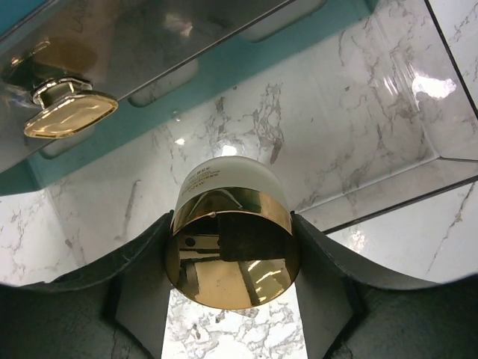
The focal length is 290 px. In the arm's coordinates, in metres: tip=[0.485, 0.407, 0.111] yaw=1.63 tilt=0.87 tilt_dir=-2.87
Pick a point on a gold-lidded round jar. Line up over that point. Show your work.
Gold-lidded round jar: at (228, 225)
Going straight down, the gripper lands at: (233, 221)
Gap right in the picture ~ 0.008 m
Gap up in the picture ~ 0.005 m
Picture right, in the arm's axes = (cos(yaw), sin(yaw)) = (cos(1.63), sin(1.63)) = (-0.059, 0.998)
Picture up, in the arm's axes = (-sin(yaw), cos(yaw)) = (-0.998, -0.059)
Move = gap right * picture right + gap up * picture up = 0.008 * (-0.059, 0.998) + 0.005 * (-0.998, -0.059) = (-0.005, 0.008) m
New position = tip + move = (0.485, 0.407) + (-0.005, 0.008) = (0.480, 0.415) m
Distance to move = sqrt((-0.005)**2 + 0.008**2) = 0.009 m
Lined up before the move (within 0.02 m)? 0.009 < 0.02, so yes
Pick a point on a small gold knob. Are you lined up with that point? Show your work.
Small gold knob: at (67, 112)
Going straight down, the gripper lands at: (233, 221)
Gap right in the picture ~ -0.059 m
Gap up in the picture ~ 0.051 m
Picture right, in the arm's axes = (cos(yaw), sin(yaw)) = (cos(1.63), sin(1.63)) = (-0.059, 0.998)
Picture up, in the arm's axes = (-sin(yaw), cos(yaw)) = (-0.998, -0.059)
Move = gap right * picture right + gap up * picture up = -0.059 * (-0.059, 0.998) + 0.051 * (-0.998, -0.059) = (-0.047, -0.062) m
New position = tip + move = (0.485, 0.407) + (-0.047, -0.062) = (0.438, 0.345) m
Distance to move = sqrt((-0.047)**2 + (-0.062)**2) = 0.078 m
Lined up (within 0.02 m)? 0.078 >= 0.02, so no
